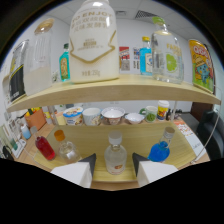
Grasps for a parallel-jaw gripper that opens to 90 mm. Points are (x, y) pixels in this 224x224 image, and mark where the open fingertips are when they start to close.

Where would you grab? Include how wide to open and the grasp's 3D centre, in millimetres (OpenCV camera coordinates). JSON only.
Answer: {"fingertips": [[100, 150], [129, 153]], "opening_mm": 45, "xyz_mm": [4, 61, 123]}

